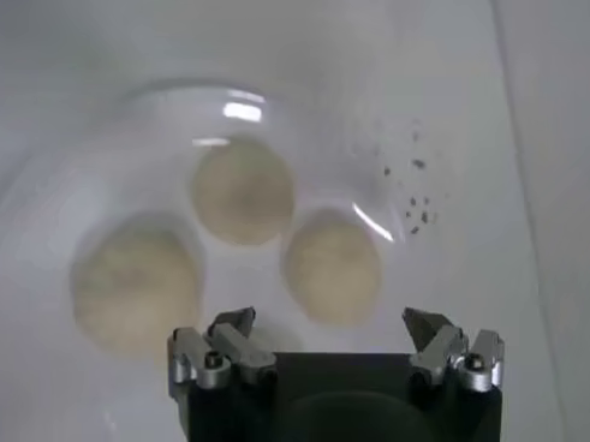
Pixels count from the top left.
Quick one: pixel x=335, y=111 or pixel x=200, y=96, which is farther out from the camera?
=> In terms of distance to the camera, between pixel x=200, y=96 and pixel x=335, y=111 the larger belongs to pixel x=335, y=111.
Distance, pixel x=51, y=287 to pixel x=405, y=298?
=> The distance separating pixel x=51, y=287 and pixel x=405, y=298 is roughly 283 mm.
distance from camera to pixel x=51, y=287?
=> From the lens, pixel x=51, y=287 is about 271 mm away.
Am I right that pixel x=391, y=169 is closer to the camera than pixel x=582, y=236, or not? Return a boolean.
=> true
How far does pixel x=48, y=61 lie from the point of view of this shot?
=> Relative to the camera, pixel x=48, y=61 sits at a depth of 290 mm.
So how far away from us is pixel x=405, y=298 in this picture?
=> Pixel x=405, y=298 lies at roughly 360 mm from the camera.
